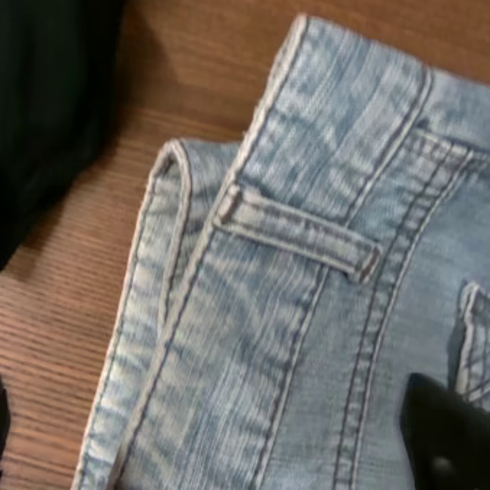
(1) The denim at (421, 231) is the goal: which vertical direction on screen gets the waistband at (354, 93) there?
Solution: down
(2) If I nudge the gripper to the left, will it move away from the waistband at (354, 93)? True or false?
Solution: true
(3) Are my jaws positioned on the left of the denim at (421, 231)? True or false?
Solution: true
